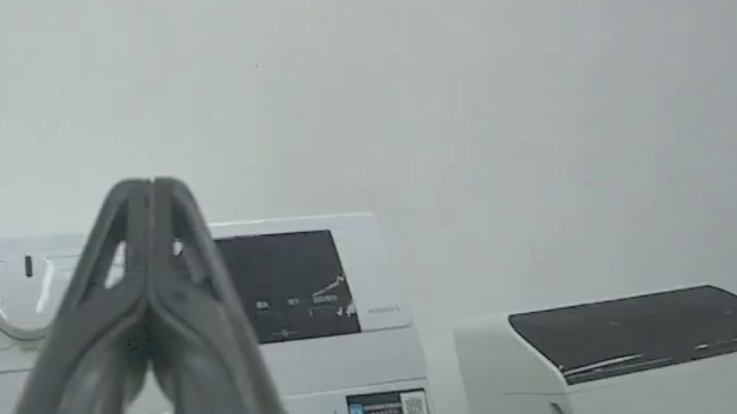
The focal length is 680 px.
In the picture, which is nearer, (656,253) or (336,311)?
(336,311)

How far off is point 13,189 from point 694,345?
0.843m

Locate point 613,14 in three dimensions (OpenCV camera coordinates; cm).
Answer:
(40.7, -33.6, 130.3)

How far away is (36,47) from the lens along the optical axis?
856 millimetres

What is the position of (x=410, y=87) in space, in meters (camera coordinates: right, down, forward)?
(0.059, -0.187, 1.105)

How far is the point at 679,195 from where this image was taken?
1.275 meters

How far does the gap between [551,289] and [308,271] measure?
0.658 meters

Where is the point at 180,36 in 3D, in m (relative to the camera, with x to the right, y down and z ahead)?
(-0.272, -0.251, 0.954)

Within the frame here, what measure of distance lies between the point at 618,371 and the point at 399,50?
542 millimetres

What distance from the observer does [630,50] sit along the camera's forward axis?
1.299 meters

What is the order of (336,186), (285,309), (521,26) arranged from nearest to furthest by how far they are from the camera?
(285,309), (336,186), (521,26)

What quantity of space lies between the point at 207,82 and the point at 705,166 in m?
0.855

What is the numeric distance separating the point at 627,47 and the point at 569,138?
22.1 centimetres

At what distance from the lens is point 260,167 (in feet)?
3.168

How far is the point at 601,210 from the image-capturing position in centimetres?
120.1

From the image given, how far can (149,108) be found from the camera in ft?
2.998

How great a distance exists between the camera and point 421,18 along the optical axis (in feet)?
3.743

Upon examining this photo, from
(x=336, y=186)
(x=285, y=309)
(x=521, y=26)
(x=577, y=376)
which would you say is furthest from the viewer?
(x=521, y=26)

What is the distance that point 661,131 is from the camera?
128.8 centimetres

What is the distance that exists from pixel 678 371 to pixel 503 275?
0.904 ft

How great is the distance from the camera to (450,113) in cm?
112.5

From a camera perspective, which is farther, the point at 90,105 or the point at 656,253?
the point at 656,253

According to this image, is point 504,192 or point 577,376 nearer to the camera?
point 577,376
